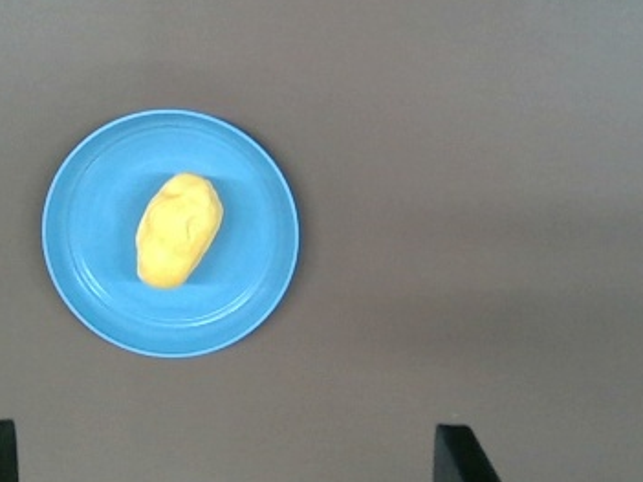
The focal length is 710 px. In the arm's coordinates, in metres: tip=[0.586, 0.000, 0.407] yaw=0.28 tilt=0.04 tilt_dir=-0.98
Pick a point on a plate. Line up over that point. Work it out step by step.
Plate: at (105, 184)
Spot straight below the gripper: (254, 181)
Gap right in the picture ≈ -0.118 m
Gap up in the picture ≈ -0.001 m
Picture right, in the arm's axes = (cos(yaw), sin(yaw)) = (cos(0.28), sin(0.28)) = (0.961, 0.276)
Picture up, in the arm's axes = (-sin(yaw), cos(yaw)) = (-0.276, 0.961)
Move = gap right × picture right + gap up × picture up = -0.118 × (0.961, 0.276) + (-0.001) × (-0.276, 0.961) = (-0.113, -0.034) m
Goal = tip + move = (0.586, 0.000) + (-0.113, -0.034) = (0.473, -0.034) m
Length of the move = √((-0.113)² + (-0.034)²) = 0.118 m
Lined up before moving (within 0.02 m)? 0.118 ≥ 0.02, so no
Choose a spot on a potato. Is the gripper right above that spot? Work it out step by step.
Potato: at (184, 215)
Spot straight below the gripper: (254, 181)
Gap right in the picture ≈ -0.050 m
Gap up in the picture ≈ -0.017 m
Picture right, in the arm's axes = (cos(yaw), sin(yaw)) = (cos(0.28), sin(0.28)) = (0.961, 0.276)
Picture up, in the arm's axes = (-sin(yaw), cos(yaw)) = (-0.276, 0.961)
Move = gap right × picture right + gap up × picture up = -0.050 × (0.961, 0.276) + (-0.017) × (-0.276, 0.961) = (-0.043, -0.030) m
Goal = tip + move = (0.586, 0.000) + (-0.043, -0.030) = (0.543, -0.030) m
Length of the move = √((-0.043)² + (-0.030)²) = 0.052 m
Lined up (within 0.02 m)? 0.052 ≥ 0.02, so no
